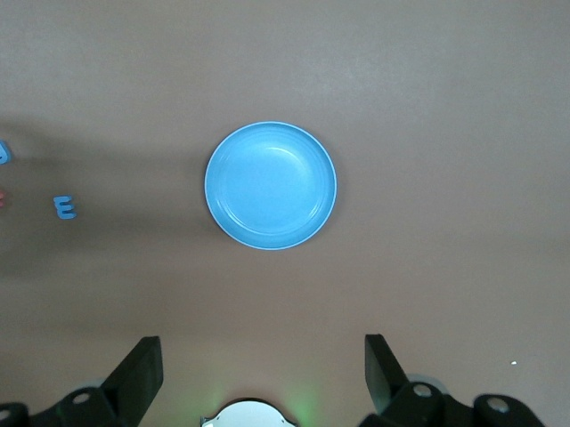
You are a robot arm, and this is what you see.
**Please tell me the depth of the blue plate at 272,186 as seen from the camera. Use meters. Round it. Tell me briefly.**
The depth of the blue plate at 272,186 is 0.53 m.

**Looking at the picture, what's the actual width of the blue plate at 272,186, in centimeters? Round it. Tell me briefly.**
The blue plate at 272,186 is approximately 20 cm in width.

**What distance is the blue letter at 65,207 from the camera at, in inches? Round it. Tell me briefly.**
Relative to the camera, the blue letter at 65,207 sits at a depth of 21 in.

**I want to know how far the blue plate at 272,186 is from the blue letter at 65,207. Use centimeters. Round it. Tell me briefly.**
Straight-line distance, the blue plate at 272,186 to the blue letter at 65,207: 33 cm.

